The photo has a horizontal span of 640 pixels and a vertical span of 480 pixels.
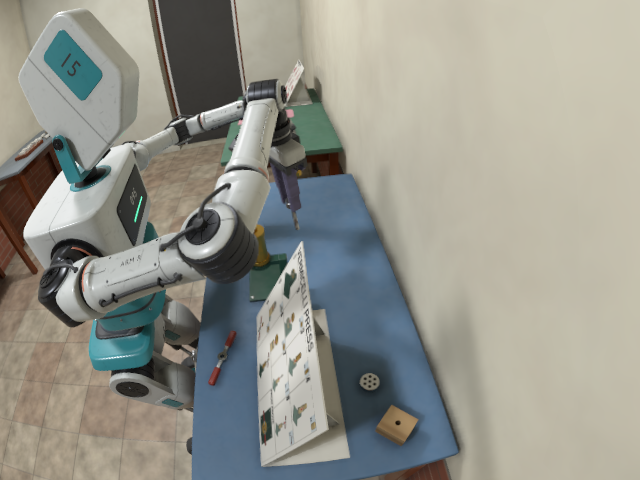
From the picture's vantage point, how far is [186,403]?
863mm

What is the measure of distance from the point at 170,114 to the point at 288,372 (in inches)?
141.08

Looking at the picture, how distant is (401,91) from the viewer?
0.744 m

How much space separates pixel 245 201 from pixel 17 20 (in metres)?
4.369

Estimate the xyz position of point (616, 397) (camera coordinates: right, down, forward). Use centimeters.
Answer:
(30.9, 16.4, 21.5)

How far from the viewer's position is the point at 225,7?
2.763m

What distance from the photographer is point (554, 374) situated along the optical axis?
325 mm

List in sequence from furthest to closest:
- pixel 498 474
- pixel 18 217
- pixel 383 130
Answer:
pixel 18 217 → pixel 383 130 → pixel 498 474

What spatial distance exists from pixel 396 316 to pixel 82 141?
860 millimetres

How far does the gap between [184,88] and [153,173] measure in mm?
1042

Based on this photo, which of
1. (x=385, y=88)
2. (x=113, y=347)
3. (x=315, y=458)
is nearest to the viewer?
(x=315, y=458)

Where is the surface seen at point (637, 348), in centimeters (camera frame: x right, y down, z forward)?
(30.2, 10.3, 19.7)

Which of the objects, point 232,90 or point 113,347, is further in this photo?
point 232,90

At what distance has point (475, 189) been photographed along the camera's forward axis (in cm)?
49.8

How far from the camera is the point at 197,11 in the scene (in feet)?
8.960

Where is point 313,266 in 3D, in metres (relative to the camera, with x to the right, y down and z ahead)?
(-0.021, 0.084, 1.047)

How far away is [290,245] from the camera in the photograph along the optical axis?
1.128 meters

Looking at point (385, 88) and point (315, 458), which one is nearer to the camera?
point (315, 458)

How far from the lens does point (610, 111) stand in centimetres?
20.7

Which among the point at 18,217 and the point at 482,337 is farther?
the point at 18,217

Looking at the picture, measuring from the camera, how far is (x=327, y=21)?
151.8 centimetres

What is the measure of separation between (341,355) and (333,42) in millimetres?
1452

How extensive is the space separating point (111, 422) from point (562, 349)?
185.4 cm
